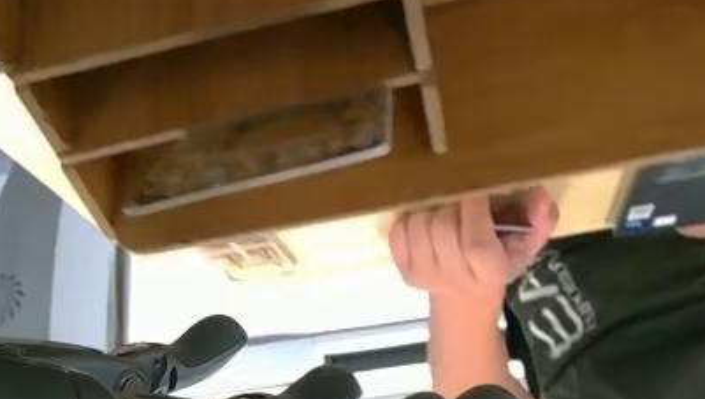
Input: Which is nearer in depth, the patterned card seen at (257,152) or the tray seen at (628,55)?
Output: patterned card
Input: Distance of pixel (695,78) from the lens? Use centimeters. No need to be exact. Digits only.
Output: 20
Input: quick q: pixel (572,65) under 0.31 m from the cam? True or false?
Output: true
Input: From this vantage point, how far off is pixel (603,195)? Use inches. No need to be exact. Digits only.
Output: 22
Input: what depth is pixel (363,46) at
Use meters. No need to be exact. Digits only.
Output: 0.19
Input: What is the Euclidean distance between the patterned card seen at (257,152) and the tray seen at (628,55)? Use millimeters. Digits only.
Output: 108
